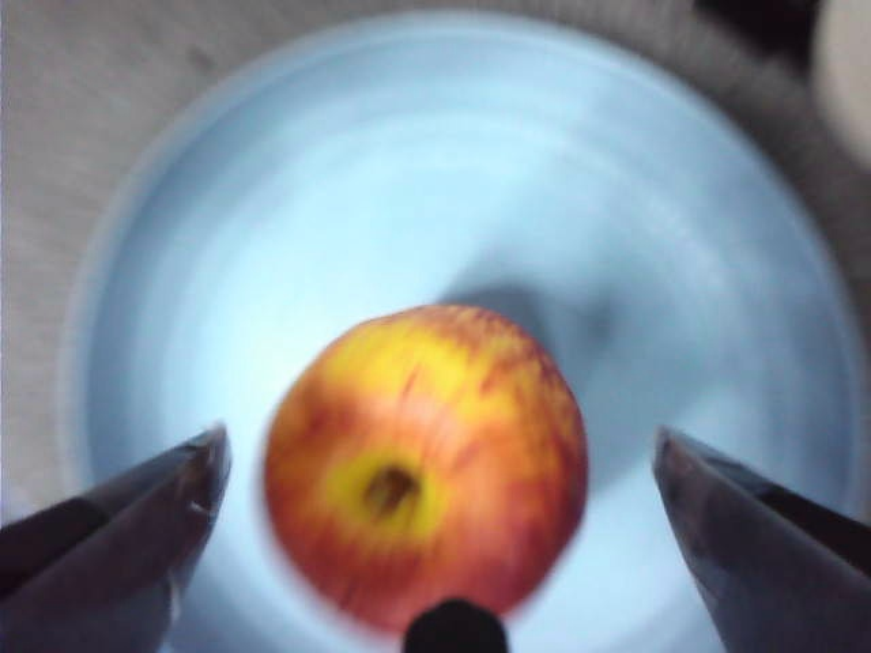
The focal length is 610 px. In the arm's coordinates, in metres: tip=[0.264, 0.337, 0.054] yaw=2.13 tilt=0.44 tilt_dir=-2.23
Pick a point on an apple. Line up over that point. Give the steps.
Apple: at (425, 465)
Where the gripper would land: (445, 442)
Offset right in the image ≈ 0.001 m
Offset up in the image ≈ 0.001 m
Image right, in the arm's axes = (cos(yaw), sin(yaw)) = (cos(2.13), sin(2.13)) = (-0.531, 0.848)
Image up, in the arm's axes = (-sin(yaw), cos(yaw)) = (-0.848, -0.531)
Move = offset right × image right + offset up × image up = 0.001 × (-0.531, 0.848) + 0.001 × (-0.848, -0.531) = (-0.001, 0.000) m
Target = tip + move = (0.264, 0.337) + (-0.001, 0.000) = (0.263, 0.337) m
Distance to move = √((-0.001)² + 0.000²) = 0.001 m
Lined up to begin with (within 0.02 m)? 0.001 < 0.02, so yes
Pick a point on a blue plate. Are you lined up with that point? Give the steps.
Blue plate: at (506, 163)
Where the gripper would land: (445, 442)
Offset right in the image ≈ 0.011 m
Offset up in the image ≈ 0.070 m
Image right, in the arm's axes = (cos(yaw), sin(yaw)) = (cos(2.13), sin(2.13)) = (-0.531, 0.848)
Image up, in the arm's axes = (-sin(yaw), cos(yaw)) = (-0.848, -0.531)
Move = offset right × image right + offset up × image up = 0.011 × (-0.531, 0.848) + 0.070 × (-0.848, -0.531) = (-0.065, -0.028) m
Target = tip + move = (0.264, 0.337) + (-0.065, -0.028) = (0.199, 0.309) m
Distance to move = √((-0.065)² + (-0.028)²) = 0.071 m
Lined up (within 0.02 m)? 0.071 ≥ 0.02, so no
